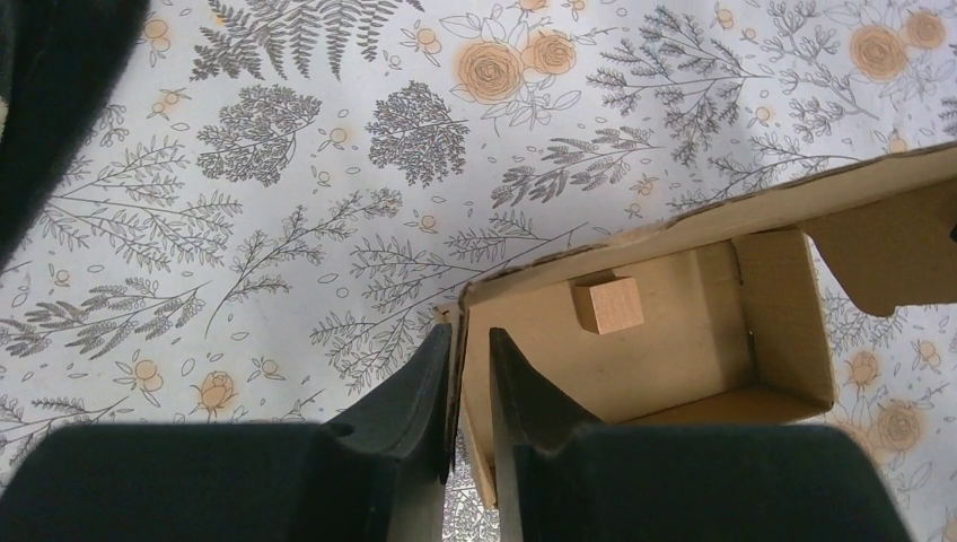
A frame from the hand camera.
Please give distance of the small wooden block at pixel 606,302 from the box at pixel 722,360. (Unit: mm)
approx. 89 mm

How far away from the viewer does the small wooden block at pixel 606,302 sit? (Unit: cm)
approx. 24.6 cm

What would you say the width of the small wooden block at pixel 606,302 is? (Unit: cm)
approx. 3.3 cm

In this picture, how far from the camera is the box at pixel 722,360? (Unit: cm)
approx. 27.7 cm

